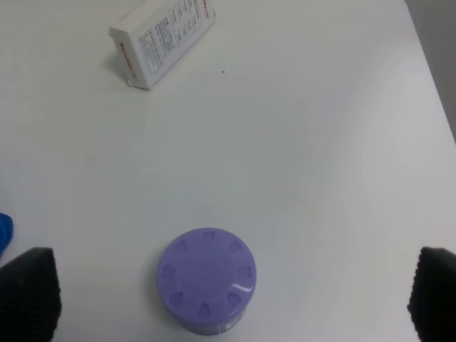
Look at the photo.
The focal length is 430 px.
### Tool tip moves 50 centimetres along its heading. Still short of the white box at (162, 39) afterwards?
No

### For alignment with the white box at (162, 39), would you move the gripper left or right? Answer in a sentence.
For alignment with the white box at (162, 39), the direction of travel is left.

